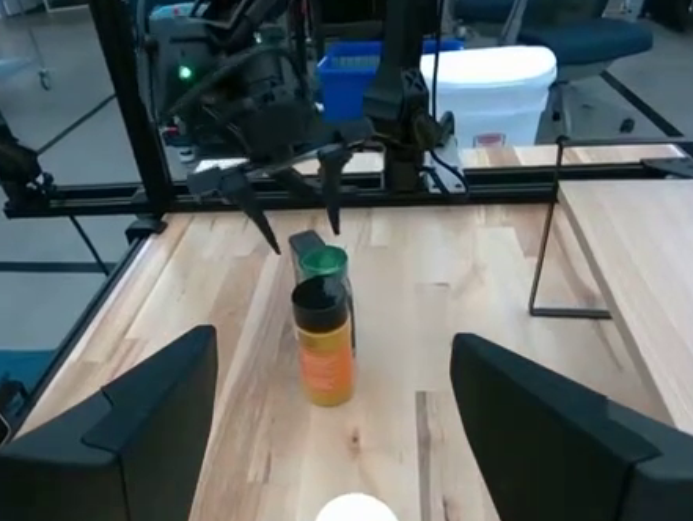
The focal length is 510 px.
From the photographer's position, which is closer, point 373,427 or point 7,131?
point 373,427

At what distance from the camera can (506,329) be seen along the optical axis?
1.729 ft

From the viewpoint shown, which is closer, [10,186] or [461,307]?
[461,307]

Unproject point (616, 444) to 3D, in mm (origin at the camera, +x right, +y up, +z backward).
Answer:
(33, -23, -66)

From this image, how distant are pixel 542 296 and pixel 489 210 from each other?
185mm

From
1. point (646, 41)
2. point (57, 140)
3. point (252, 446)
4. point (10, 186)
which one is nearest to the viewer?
point (252, 446)

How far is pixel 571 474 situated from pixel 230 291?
0.553 m

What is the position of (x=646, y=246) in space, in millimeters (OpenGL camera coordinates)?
(207, 10, -378)

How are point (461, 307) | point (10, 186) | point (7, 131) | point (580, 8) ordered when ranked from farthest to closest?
point (580, 8) → point (10, 186) → point (7, 131) → point (461, 307)

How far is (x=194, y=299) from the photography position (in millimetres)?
588

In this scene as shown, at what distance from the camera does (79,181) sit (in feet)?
8.776

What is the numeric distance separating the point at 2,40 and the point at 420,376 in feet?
18.504

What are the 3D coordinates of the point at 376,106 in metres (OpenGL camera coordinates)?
(0.036, 0.195, -0.655)

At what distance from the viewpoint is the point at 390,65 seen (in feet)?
2.098

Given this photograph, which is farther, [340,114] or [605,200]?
[340,114]

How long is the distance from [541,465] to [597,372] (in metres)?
0.449

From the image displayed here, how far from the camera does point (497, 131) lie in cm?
178.5

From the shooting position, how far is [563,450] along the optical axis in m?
0.074

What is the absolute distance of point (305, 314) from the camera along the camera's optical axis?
1.299 feet

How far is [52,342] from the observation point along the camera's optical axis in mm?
1661

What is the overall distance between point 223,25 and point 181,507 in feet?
1.408

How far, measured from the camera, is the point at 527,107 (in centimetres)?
173.2

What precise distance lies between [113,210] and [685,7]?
4481 millimetres
